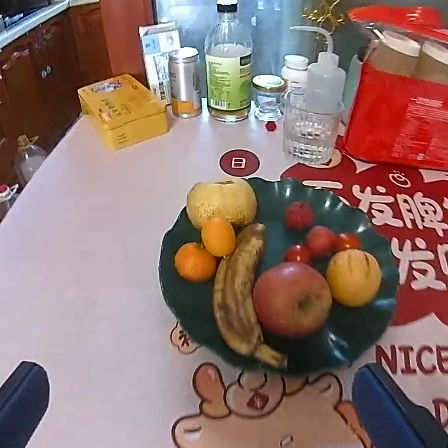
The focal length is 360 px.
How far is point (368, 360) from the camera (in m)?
0.304
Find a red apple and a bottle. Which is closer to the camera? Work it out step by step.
Red apple: pixel (291, 293), depth ~ 28.3 cm
Bottle: pixel (229, 45), depth ~ 47.0 cm
Compare the depths: 28.3 < 47.0
Answer: red apple
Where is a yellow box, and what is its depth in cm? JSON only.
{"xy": [124, 112], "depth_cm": 51.1}
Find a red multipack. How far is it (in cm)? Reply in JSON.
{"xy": [435, 93], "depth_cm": 36.9}
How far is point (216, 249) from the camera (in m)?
0.336
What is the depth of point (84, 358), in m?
0.321
